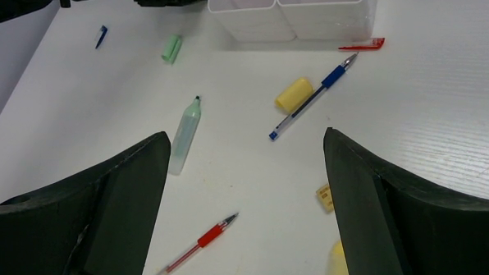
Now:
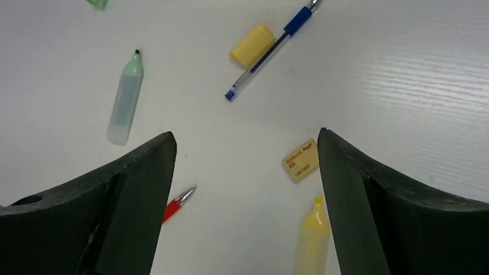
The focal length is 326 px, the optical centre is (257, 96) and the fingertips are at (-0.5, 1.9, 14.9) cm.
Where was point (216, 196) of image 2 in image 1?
[255, 223]
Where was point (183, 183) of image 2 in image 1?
[226, 210]
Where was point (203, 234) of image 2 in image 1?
[241, 257]
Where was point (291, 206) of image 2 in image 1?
[322, 234]
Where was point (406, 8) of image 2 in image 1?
[425, 68]
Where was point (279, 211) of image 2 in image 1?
[311, 238]
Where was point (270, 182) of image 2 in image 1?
[304, 212]
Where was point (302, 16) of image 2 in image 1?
[337, 72]
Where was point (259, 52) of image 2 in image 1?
[300, 100]
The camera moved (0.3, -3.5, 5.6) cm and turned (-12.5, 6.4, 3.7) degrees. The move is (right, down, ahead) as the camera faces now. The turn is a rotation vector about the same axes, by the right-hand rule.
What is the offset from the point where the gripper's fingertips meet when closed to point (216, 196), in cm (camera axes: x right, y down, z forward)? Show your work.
Same point in image 1: (255, 223)
Lens distortion: small
With the camera's turn undone = (255, 223) rotated by (12.5, -6.4, -3.7) degrees = (225, 148)
Shift in y = 148 - 196 = -48 px
Pixels from centre = 148 - 96 = 52 px
Depth = (focal length * move down - pixels from centre * move ahead) / shift = (326 * (-3.5) - 52 * 5.6) / (-48) = (-1141 - 291.2) / (-48) = -1432.2 / (-48) = 29.8 cm
Right of the camera = (x - centre x) * depth / focal length = (216 - 257) * 29.8 / 326 = -3.7 cm
Down from the camera = (y - centre y) * depth / focal length = (196 - 96) * 29.8 / 326 = 9.1 cm
Offset = (right, down, depth) - fingertips = (-3.7, 9.1, 29.8) - (-0.5, 1.9, 14.9) = (-3.2, 7.2, 14.9) cm
Is that point where the fingertips would close? no
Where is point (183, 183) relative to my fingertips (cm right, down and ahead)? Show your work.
Same point in image 1: (226, 210)
Lens distortion: small
With the camera's turn undone = (226, 210) rotated by (12.5, -6.4, -3.7) degrees = (196, 139)
Shift in y = 139 - 183 = -44 px
Pixels from centre = 139 - 96 = 43 px
Depth = (focal length * move down - pixels from centre * move ahead) / shift = (326 * (-3.5) - 43 * 5.6) / (-44) = (-1141 - 240.8) / (-44) = -1381.8 / (-44) = 31.4 cm
Right of the camera = (x - centre x) * depth / focal length = (183 - 257) * 31.4 / 326 = -7.1 cm
Down from the camera = (y - centre y) * depth / focal length = (183 - 96) * 31.4 / 326 = 8.4 cm
Offset = (right, down, depth) - fingertips = (-7.1, 8.4, 31.4) - (-0.5, 1.9, 14.9) = (-6.6, 6.5, 16.5) cm
Is that point where the fingertips would close? no
